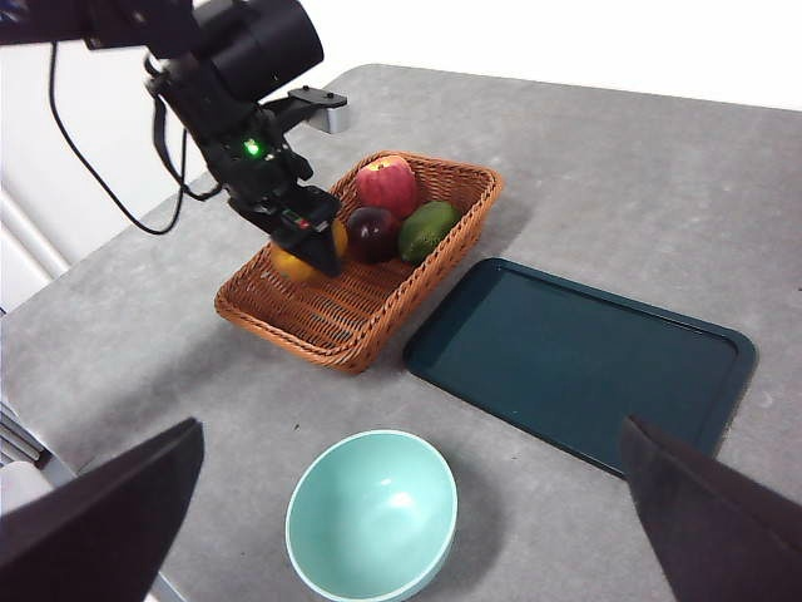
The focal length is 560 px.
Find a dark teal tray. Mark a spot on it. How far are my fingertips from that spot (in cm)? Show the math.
Where the fingertips would meet: at (415, 435), depth ≈ 12.3 cm
Dark teal tray: at (577, 358), depth ≈ 49.1 cm
Ahead = object depth − fingertip depth = 49.1 − 12.3 = 36.8 cm
Right of the fingertips ≈ 14.3 cm
Down from the fingertips ≈ 2.1 cm
Total distance = √(ahead² + right² + down²) = √(36.8² + 14.3² + 2.1²) = 39.5 cm
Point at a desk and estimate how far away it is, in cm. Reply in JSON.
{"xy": [600, 163], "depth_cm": 67.9}
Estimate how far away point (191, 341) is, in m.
0.622
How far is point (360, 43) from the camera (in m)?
1.018
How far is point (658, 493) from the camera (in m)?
0.105
